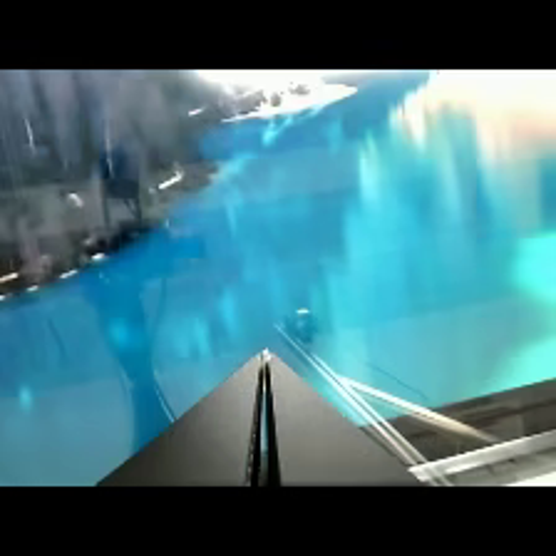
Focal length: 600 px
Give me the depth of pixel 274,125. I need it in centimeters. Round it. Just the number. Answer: 35
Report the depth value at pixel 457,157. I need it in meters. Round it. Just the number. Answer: 0.38
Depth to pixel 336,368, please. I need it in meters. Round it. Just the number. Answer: 0.39
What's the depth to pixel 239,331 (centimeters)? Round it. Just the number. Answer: 37
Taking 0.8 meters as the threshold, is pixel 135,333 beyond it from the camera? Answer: no
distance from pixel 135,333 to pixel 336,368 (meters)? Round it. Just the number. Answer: 0.13
